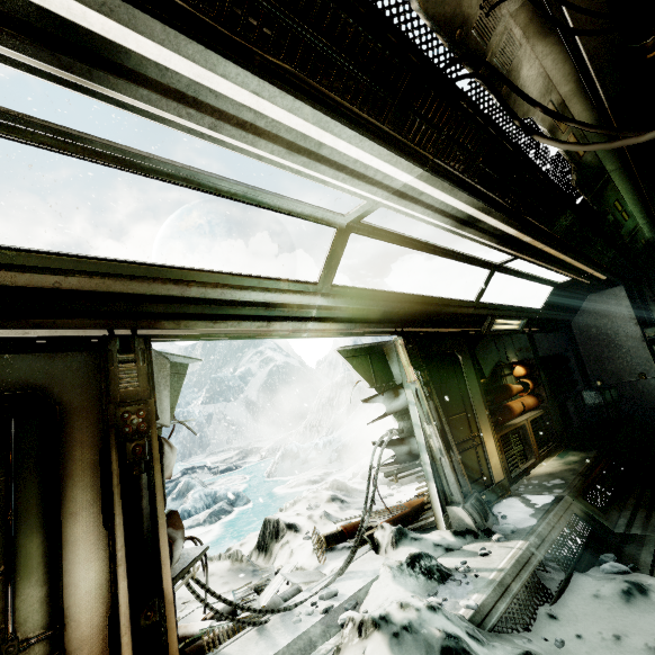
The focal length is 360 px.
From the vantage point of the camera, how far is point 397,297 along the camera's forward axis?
4.66m

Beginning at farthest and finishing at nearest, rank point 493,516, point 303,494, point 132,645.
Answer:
point 303,494 > point 493,516 > point 132,645

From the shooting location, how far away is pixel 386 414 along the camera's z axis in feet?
17.7

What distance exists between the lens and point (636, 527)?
4.84m

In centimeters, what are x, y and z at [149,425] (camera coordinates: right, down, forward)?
(-122, 67, 249)

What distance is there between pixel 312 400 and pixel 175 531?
49.3 meters

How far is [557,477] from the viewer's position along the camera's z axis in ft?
19.9

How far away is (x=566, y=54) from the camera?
280 centimetres

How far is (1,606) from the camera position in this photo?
6.59 feet

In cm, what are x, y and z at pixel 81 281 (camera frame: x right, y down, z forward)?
(-160, -30, 237)

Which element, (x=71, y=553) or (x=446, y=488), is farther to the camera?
(x=446, y=488)

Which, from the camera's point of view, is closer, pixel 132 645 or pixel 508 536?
pixel 132 645

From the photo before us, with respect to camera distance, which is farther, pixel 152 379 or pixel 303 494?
pixel 303 494

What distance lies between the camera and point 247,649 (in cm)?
326

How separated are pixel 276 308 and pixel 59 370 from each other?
173cm

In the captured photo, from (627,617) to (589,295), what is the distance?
32.7 ft

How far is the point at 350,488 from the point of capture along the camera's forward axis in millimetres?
8905

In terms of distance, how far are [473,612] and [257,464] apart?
2444 cm

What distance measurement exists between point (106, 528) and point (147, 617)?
586 mm

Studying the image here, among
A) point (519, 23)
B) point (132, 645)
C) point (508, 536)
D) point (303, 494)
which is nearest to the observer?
point (132, 645)

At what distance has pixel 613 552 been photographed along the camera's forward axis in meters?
4.37

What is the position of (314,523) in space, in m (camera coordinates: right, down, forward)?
(-0.23, 3.55, 6.59)

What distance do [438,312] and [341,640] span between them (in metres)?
4.11
